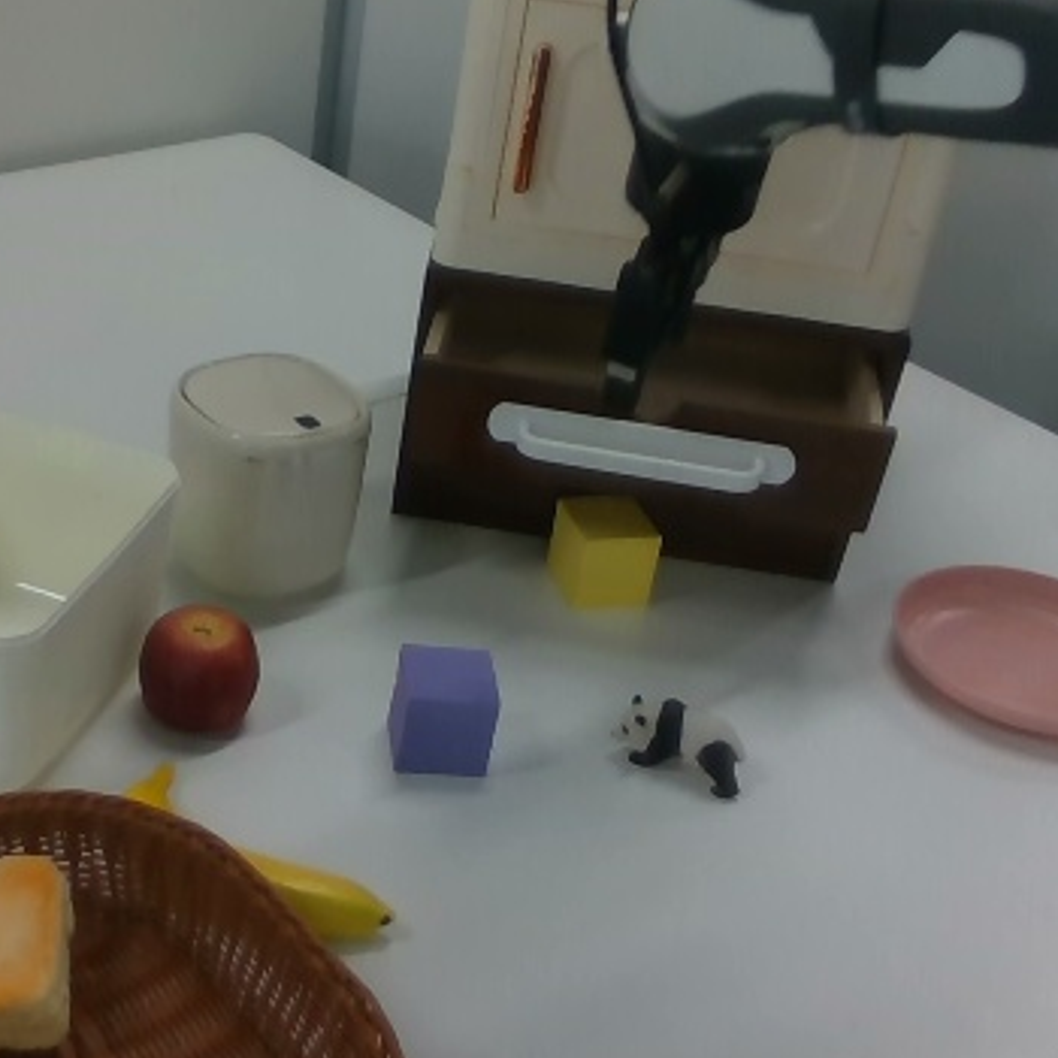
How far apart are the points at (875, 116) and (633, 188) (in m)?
0.271
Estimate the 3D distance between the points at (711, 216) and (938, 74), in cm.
27.9
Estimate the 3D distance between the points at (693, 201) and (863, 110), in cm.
23.8
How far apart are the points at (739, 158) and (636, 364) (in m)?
0.124
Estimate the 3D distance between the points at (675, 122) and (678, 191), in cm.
15.6
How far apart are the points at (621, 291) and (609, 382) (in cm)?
7.8
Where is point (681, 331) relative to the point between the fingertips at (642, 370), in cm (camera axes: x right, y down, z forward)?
2.8, -2.7, 1.9
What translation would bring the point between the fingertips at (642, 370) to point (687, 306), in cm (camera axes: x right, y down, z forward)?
2.9, -4.0, 0.7
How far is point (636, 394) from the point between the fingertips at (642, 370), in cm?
5.0
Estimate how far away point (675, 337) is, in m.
1.153
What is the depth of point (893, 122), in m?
0.763
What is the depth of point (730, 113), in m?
0.829
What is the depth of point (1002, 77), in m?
0.717
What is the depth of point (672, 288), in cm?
105.3
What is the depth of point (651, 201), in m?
1.022
